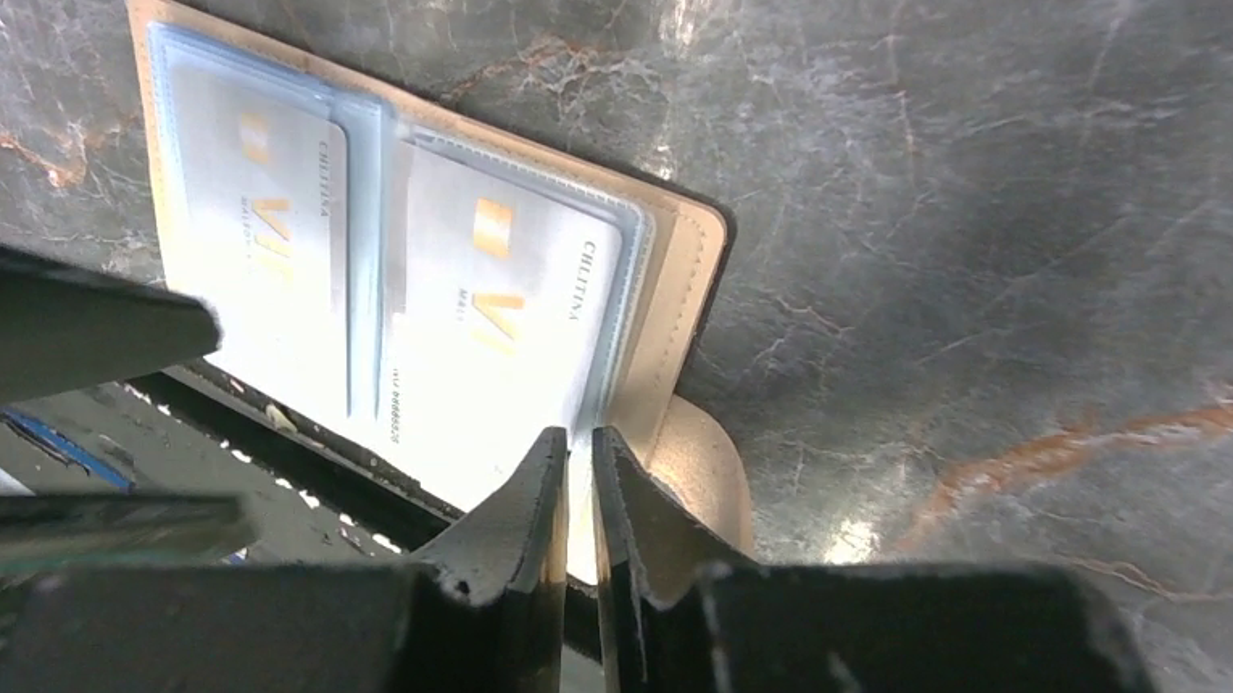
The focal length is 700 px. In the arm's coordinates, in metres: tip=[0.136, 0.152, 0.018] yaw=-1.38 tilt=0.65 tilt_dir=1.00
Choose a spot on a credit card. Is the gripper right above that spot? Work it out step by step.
Credit card: at (497, 297)
Going straight down, the gripper lands at: (607, 414)
Gap right in the image: about -0.022 m
Gap up in the image: about 0.027 m
Image right, in the arm's axes = (cos(yaw), sin(yaw)) = (cos(-1.38), sin(-1.38)) = (0.190, -0.982)
Image up, in the arm's axes = (-sin(yaw), cos(yaw)) = (0.982, 0.190)
Move = gap right * image right + gap up * image up = -0.022 * (0.190, -0.982) + 0.027 * (0.982, 0.190) = (0.022, 0.027) m
Goal = tip + move = (0.136, 0.152) + (0.022, 0.027) = (0.158, 0.179) m
Distance to move = sqrt(0.022^2 + 0.027^2) = 0.035 m
Lined up (within 0.02 m)? 0.035 >= 0.02, so no
